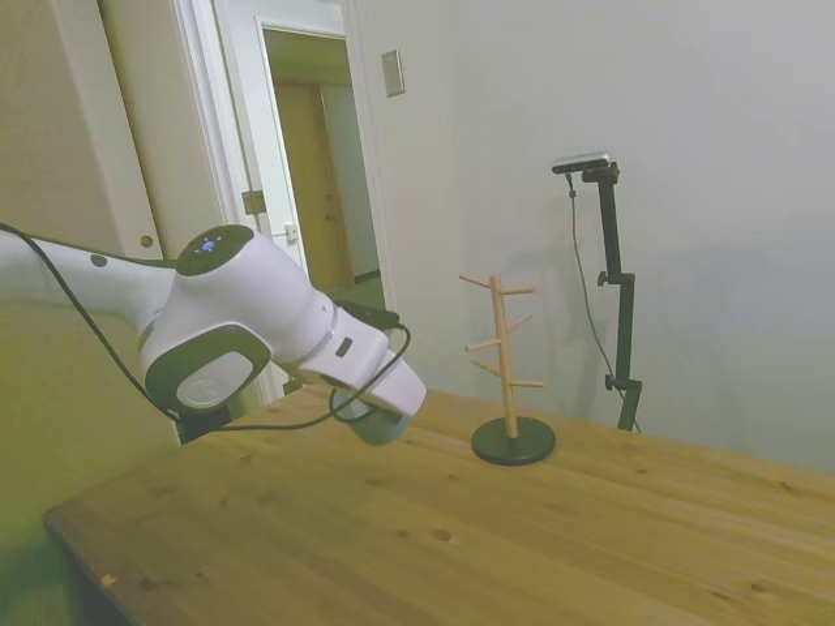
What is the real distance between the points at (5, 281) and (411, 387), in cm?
36.2
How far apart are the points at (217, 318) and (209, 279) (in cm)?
3.8
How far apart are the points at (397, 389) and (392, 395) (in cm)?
0.9
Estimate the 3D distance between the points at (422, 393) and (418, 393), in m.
0.006
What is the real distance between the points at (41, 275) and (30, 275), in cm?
0.9
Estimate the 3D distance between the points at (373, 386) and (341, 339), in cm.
5.7
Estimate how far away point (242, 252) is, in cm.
43.1
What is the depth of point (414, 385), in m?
0.531
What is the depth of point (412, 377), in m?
0.528
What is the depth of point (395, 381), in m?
0.514
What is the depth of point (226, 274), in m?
0.424
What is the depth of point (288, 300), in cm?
46.3
